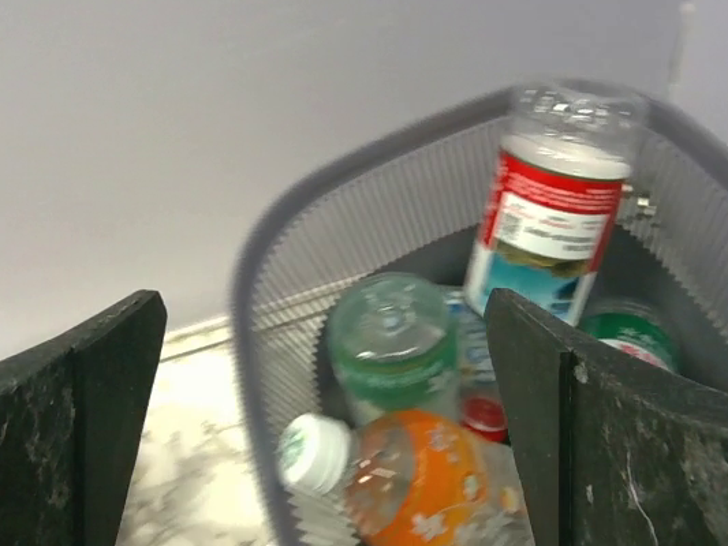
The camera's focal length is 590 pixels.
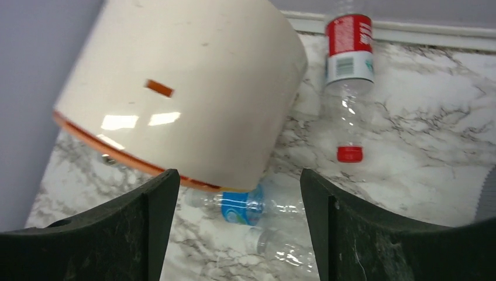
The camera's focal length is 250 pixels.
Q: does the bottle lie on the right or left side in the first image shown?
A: right
